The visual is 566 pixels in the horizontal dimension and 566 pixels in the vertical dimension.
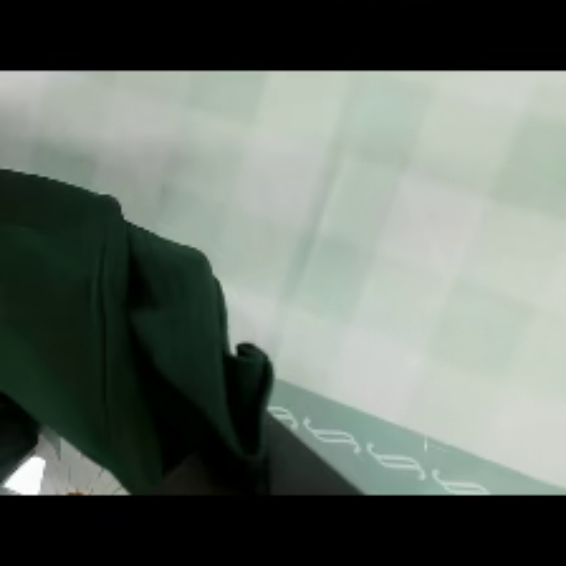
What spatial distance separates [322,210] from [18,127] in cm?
17.5

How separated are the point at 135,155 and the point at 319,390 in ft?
0.522

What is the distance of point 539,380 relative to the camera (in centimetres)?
27.7

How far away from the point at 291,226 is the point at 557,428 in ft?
0.529

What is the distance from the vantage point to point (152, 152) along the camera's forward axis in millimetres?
306

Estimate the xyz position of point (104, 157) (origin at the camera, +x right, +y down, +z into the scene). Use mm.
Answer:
(-76, -85, 313)

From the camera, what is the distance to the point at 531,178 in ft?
0.861

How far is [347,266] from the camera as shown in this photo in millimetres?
291

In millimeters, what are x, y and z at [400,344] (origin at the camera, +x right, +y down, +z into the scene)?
(78, 15, 291)

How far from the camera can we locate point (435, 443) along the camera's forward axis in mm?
296

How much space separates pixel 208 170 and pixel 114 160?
0.053m

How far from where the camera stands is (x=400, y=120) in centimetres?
27.2

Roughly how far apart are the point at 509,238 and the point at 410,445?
0.114m

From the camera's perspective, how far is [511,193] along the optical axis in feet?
0.871

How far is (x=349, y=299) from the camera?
0.294 metres

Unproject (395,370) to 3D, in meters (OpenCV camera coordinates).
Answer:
(0.076, 0.028, 0.294)

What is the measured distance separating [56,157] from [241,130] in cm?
10.6

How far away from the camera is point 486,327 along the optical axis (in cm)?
27.9
